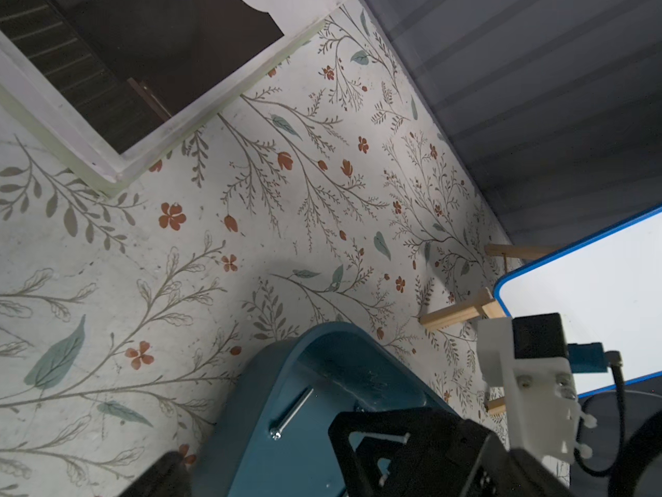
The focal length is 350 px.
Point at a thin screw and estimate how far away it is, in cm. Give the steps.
Pixel: (297, 405)
Edge pixels: (271, 437), (313, 390)
Size in the image = √((313 − 271)² + (437 − 390)²) = 63 px
Physical size ≈ 4.3 cm
Distance = focal length × physical size ÷ size in the image = 350 × 4.3 ÷ 63 = 23.9 cm
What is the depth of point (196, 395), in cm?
21.1
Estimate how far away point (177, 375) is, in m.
0.205
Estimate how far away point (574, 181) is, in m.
0.523
